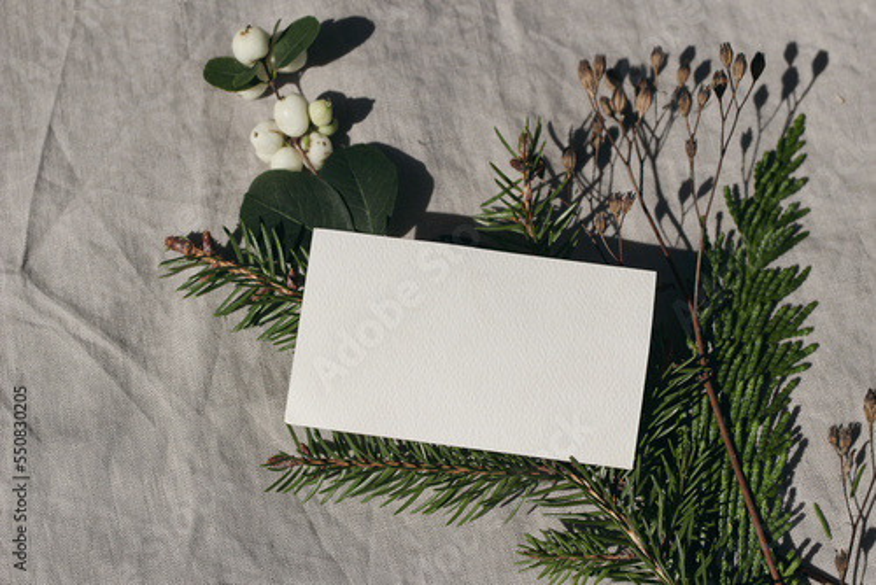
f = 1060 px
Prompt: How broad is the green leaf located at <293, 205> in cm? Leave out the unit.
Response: 2.0

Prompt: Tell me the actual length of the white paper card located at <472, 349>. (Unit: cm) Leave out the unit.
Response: 8.6

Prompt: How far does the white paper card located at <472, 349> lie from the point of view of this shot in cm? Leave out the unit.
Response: 26.3

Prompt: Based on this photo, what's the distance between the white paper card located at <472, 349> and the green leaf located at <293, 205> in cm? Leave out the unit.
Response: 6.2

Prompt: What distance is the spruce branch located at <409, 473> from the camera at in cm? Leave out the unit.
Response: 27.1

